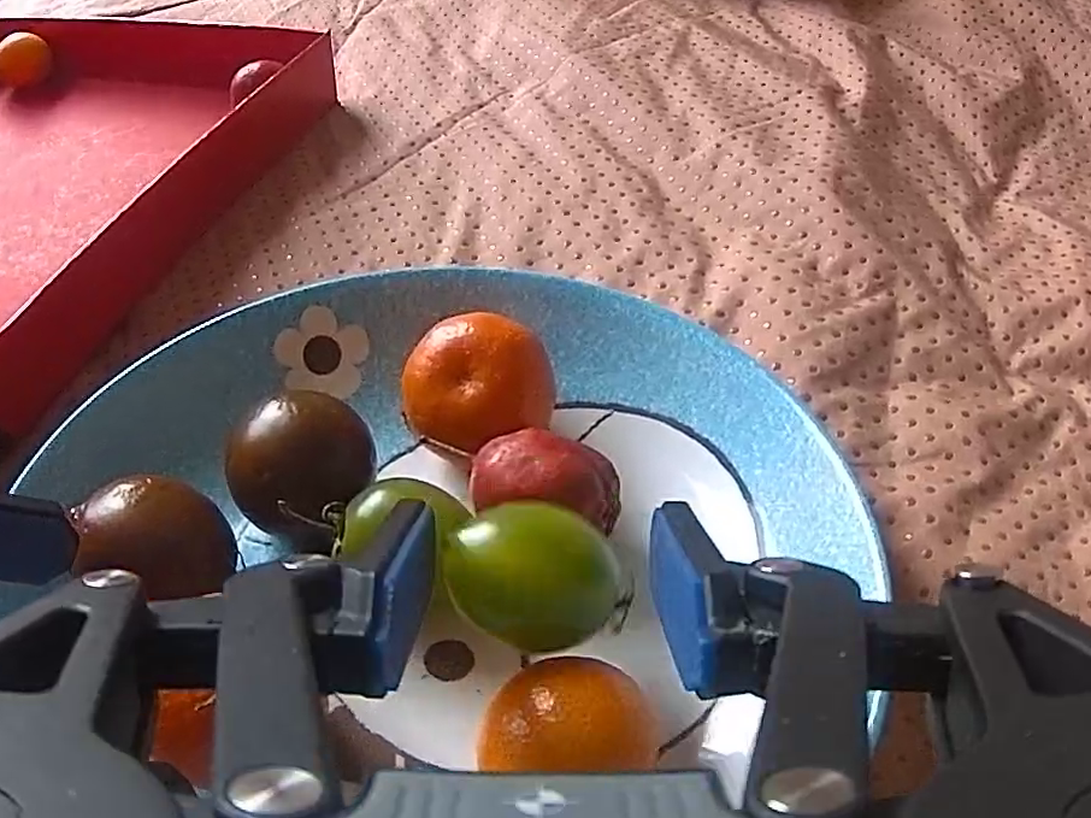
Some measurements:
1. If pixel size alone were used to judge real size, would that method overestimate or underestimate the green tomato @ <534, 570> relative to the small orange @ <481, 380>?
overestimate
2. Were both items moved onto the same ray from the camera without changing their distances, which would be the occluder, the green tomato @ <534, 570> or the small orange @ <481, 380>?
the green tomato
